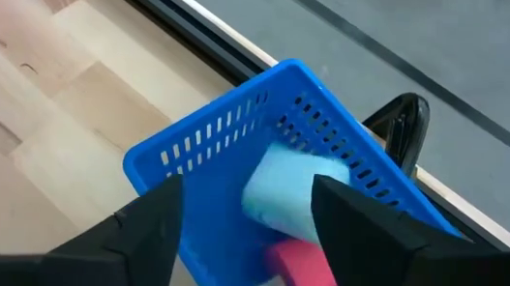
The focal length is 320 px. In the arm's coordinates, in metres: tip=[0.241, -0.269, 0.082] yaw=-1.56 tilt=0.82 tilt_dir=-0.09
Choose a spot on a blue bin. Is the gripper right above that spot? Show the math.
Blue bin: pixel (282, 108)
Spot straight below the gripper: (226, 234)
Error right in the image ≈ 0.032 m
Error up in the image ≈ 0.072 m
Image right, in the arm's axes = (cos(yaw), sin(yaw)) = (cos(-1.56), sin(-1.56)) = (0.011, -1.000)
Image up, in the arm's axes = (-sin(yaw), cos(yaw)) = (1.000, 0.011)
Move = error right × image right + error up × image up = 0.032 × (0.011, -1.000) + 0.072 × (1.000, 0.011) = (0.072, -0.031) m
Goal = tip + move = (0.241, -0.269) + (0.072, -0.031) = (0.313, -0.300) m
Length of the move = √(0.072² + (-0.031)²) = 0.078 m
Lined up (within 0.02 m)? 0.078 ≥ 0.02, so no
